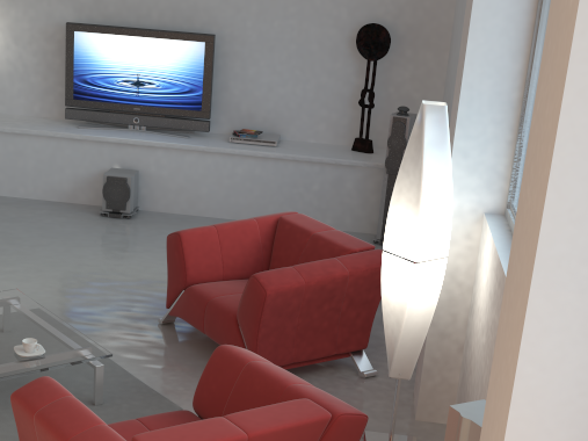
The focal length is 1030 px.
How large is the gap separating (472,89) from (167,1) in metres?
4.93

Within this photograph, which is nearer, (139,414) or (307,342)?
(139,414)

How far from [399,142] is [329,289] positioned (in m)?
3.03

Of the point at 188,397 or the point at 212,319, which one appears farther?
the point at 212,319

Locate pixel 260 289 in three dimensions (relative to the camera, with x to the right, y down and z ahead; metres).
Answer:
(-0.19, 0.38, 5.63)

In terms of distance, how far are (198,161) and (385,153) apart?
1.69 metres

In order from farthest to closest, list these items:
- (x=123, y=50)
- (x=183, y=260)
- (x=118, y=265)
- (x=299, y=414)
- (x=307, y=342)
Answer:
(x=123, y=50) > (x=118, y=265) > (x=183, y=260) > (x=307, y=342) > (x=299, y=414)

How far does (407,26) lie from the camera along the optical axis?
931cm

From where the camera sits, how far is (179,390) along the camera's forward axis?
5725 millimetres

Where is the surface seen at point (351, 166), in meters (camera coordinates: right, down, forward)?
(0.50, -0.47, 9.07)

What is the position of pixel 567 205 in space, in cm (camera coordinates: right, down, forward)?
(63, -3, 242)

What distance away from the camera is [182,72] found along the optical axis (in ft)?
30.7

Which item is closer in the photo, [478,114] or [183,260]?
[478,114]

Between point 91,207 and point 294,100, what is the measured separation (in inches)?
82.7

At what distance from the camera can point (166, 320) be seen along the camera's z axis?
6662 mm

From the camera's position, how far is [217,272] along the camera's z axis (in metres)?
6.43

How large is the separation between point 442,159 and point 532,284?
240 centimetres

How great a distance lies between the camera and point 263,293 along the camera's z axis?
18.4ft

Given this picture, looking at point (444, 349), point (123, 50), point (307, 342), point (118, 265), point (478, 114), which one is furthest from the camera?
point (123, 50)

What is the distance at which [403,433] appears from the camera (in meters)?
5.46

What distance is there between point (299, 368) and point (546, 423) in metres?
3.68

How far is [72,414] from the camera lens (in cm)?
382

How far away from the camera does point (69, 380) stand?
18.7ft
